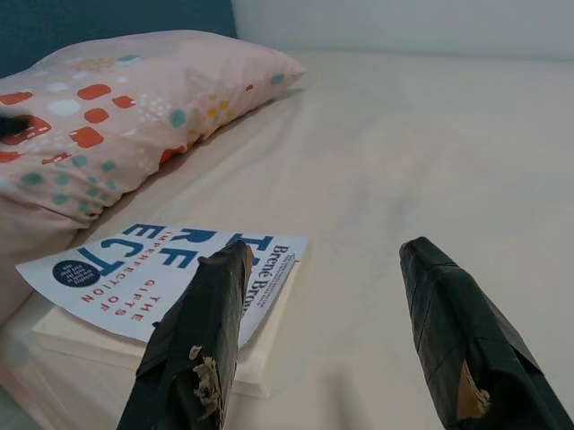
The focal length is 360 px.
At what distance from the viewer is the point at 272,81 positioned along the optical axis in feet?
2.099

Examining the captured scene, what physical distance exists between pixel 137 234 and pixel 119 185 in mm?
91

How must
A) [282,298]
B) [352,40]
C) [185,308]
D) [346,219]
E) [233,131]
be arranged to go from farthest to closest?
[352,40], [233,131], [346,219], [282,298], [185,308]

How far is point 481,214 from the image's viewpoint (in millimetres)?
346

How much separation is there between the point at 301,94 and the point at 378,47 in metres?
0.310

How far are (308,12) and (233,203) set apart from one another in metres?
0.688

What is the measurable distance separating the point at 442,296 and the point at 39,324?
0.335m

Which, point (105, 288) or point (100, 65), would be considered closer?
point (105, 288)

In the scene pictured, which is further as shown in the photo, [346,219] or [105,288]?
[346,219]

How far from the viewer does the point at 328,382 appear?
22.6 cm

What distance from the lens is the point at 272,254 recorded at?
12.69 inches

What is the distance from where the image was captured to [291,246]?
33.3 cm

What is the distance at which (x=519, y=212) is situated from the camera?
0.340 m

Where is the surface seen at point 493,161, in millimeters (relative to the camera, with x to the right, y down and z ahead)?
(237, -55, 422)

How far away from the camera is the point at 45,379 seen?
28.5 centimetres

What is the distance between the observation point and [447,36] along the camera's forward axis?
2.664 ft

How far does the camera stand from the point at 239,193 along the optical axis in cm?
43.1

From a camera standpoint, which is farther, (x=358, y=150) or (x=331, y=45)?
(x=331, y=45)

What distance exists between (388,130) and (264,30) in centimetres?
62.0

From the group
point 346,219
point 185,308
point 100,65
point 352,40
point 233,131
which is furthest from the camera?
point 352,40

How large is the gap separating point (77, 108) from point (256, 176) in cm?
21.8

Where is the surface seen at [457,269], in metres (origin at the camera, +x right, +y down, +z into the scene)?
(0.038, 0.014, 0.083)

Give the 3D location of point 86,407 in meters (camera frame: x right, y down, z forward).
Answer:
(-0.142, 0.139, 0.253)
